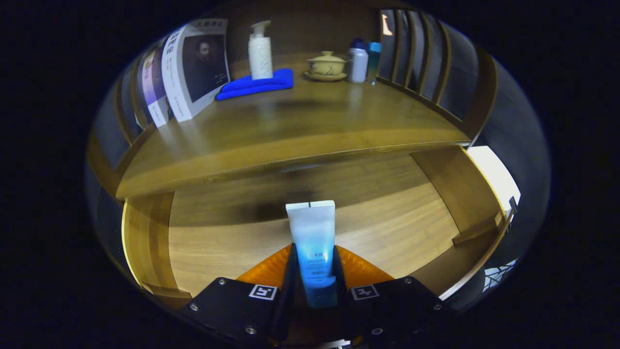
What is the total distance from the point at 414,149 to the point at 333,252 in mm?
133

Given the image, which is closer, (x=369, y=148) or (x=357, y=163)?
(x=369, y=148)

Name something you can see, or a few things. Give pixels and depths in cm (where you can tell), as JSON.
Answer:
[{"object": "white pump bottle", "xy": [260, 51]}, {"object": "saucer", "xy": [326, 77], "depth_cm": 24.2}, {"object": "open wooden drawer", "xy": [218, 242], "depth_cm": 17.0}, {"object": "blue cloth", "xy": [257, 84], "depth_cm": 20.6}]

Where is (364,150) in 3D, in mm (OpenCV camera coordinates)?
(39, -27, 117)

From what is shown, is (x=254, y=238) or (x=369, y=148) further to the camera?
(x=254, y=238)

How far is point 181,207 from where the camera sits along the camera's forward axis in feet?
0.643

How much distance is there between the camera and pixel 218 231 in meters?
0.179

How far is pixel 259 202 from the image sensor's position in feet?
0.690

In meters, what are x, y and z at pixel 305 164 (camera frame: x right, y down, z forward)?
(-0.007, -0.014, 0.112)

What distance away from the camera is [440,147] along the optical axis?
0.445 feet

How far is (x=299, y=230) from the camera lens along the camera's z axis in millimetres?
119

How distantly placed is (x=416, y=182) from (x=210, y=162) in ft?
0.960

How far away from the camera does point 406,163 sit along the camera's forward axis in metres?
0.267

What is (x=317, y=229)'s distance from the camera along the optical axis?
0.118 meters

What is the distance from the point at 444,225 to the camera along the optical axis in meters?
0.183

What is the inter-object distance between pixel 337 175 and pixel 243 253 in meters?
0.184

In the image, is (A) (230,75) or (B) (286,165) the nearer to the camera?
(B) (286,165)

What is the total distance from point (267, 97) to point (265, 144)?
132 mm
